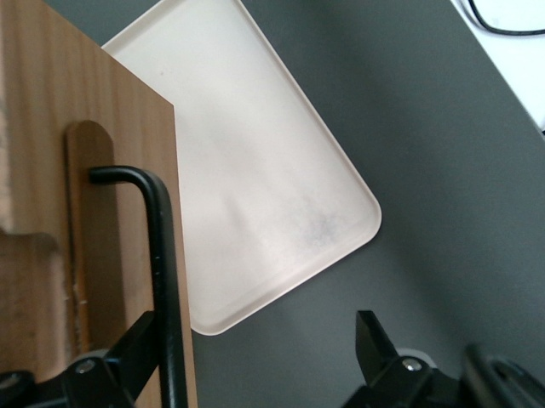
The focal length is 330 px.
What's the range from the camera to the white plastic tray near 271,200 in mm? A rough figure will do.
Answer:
392 mm
